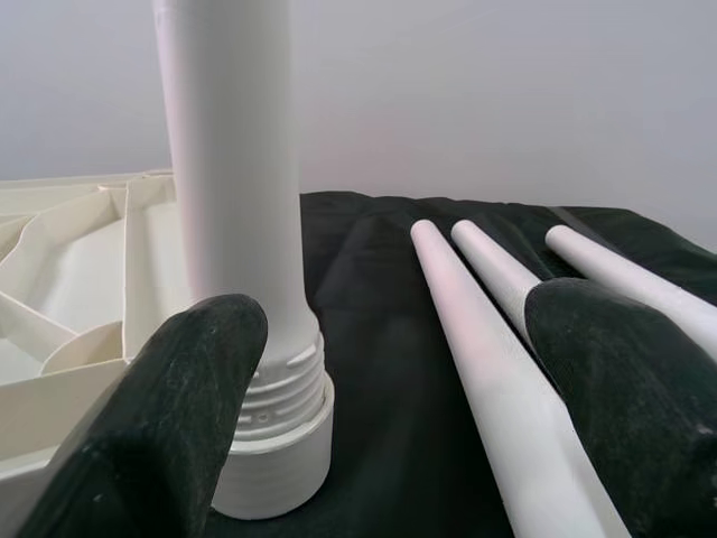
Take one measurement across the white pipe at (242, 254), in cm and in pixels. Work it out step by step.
Actual size ≈ 3.4 cm
Endpoints: (188, 261), (300, 248)
Size in the image = √((300 - 188)² + (261 - 248)²) = 113 px
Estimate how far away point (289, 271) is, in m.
0.143
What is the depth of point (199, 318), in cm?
7.8
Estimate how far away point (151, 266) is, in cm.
33.9
